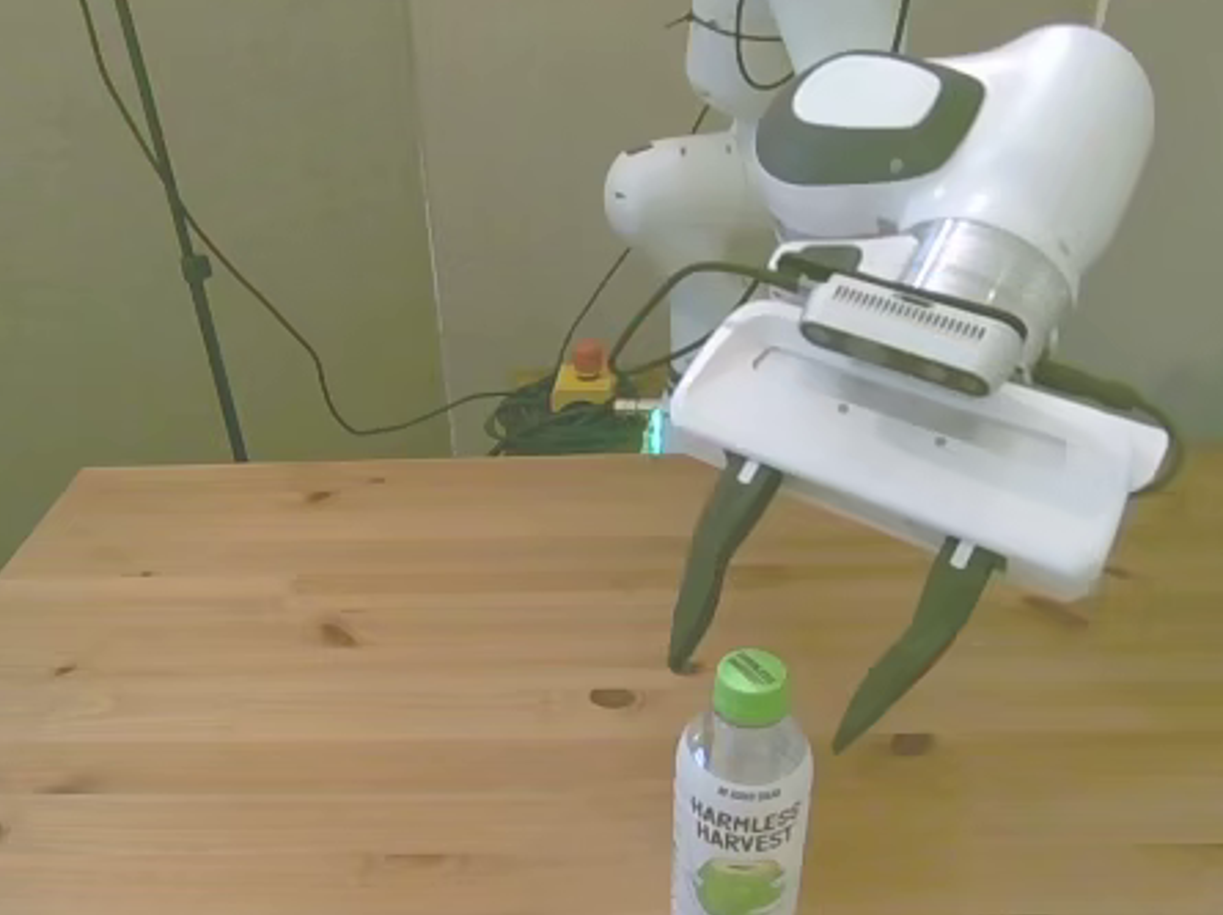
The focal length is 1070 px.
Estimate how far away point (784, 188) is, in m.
0.52
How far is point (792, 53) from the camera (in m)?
0.67
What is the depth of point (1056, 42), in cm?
48.8
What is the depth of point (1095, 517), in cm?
41.7
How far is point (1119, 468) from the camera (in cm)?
42.2
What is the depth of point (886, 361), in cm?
47.1
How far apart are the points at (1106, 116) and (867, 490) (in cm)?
19.6
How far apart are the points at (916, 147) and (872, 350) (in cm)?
9.5
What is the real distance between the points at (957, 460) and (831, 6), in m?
0.35
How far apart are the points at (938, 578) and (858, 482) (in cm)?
5.3
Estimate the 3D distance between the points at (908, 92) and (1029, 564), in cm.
22.4
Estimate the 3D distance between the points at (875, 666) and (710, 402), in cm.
14.4
